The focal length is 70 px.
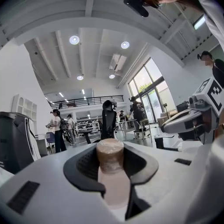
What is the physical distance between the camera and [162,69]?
2874 millimetres

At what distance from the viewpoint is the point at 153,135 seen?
221.0 cm

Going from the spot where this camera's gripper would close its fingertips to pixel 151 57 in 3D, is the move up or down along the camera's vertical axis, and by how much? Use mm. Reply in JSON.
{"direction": "up", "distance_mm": 3844}

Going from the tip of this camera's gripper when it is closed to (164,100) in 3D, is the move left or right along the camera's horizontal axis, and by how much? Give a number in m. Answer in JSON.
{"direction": "right", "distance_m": 3.363}

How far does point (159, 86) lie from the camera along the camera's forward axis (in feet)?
12.296

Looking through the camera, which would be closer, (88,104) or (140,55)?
(140,55)

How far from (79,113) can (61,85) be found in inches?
131.96

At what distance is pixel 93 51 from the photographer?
387.7cm

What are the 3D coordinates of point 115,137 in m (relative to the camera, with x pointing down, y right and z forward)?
(0.436, 0.064, 1.065)

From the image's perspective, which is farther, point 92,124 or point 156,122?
point 92,124

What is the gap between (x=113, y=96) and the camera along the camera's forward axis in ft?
22.913

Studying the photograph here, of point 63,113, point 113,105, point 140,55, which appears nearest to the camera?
point 113,105

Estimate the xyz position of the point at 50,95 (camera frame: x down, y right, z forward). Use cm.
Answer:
(-161.3, -604.2, 488.9)

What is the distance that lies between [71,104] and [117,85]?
5.367 metres

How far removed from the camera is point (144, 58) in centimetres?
381.2

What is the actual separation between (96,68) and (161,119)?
6.594m

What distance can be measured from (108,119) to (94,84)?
21.392 feet

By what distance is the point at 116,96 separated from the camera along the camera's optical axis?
7.113 metres

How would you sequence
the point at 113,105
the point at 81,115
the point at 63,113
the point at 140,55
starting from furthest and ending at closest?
the point at 81,115 > the point at 63,113 > the point at 140,55 > the point at 113,105

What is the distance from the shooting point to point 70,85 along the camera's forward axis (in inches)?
220.88

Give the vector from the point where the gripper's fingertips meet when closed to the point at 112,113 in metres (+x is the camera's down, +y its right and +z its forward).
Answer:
(-0.018, 0.009, 1.047)

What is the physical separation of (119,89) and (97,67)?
3417mm

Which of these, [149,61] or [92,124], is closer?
[149,61]

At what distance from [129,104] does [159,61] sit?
177.54 inches

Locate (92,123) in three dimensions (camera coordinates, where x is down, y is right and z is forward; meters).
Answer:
(1.085, -1.918, 6.173)

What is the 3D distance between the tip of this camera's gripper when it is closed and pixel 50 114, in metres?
4.361

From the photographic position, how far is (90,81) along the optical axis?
633.0 cm
